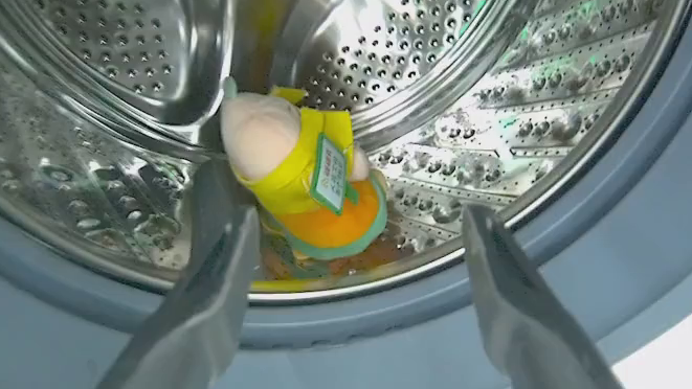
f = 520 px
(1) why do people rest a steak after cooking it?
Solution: resting lets the juices settle back into the meat so fewer run out when it's cut.
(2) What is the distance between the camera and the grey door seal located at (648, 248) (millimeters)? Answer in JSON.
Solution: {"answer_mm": 210}
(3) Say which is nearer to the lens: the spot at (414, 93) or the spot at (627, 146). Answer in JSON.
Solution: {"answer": "spot at (627, 146)"}
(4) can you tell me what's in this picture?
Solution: a gripper is reaching toward a soft toy with yellow, orange and teal parts inside a shiny metal washing machine drum.
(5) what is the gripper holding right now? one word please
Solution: nothing
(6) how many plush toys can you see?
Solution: there's just one plush toy.
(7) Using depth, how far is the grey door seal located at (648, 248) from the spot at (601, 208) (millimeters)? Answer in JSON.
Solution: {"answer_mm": 32}
